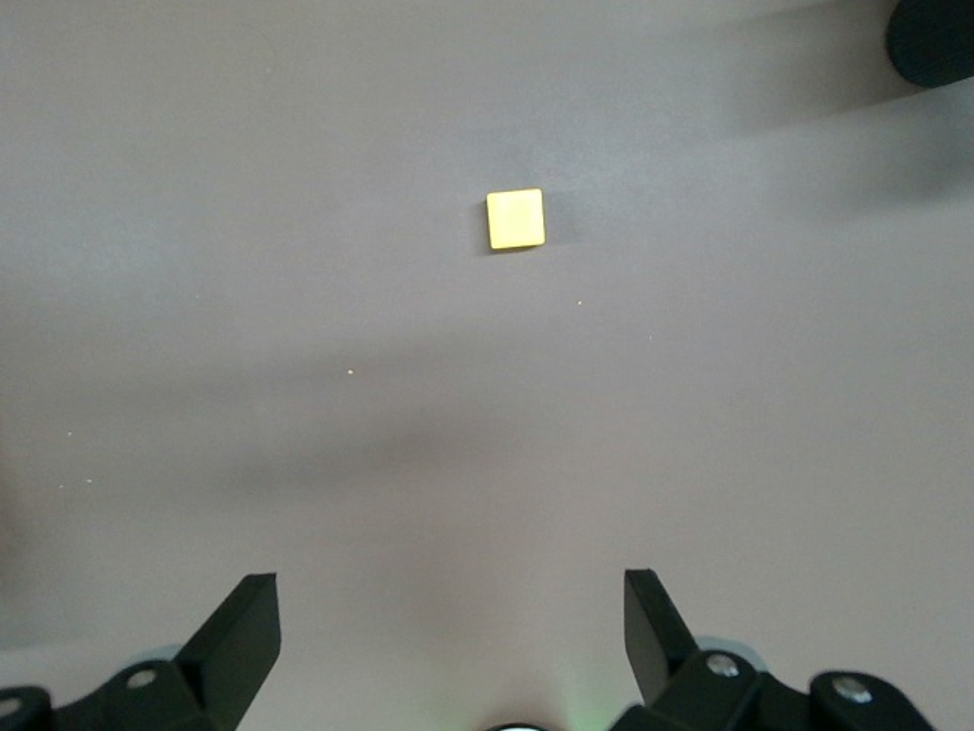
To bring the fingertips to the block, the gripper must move 36 mm right, 150 mm up and 386 mm forward.
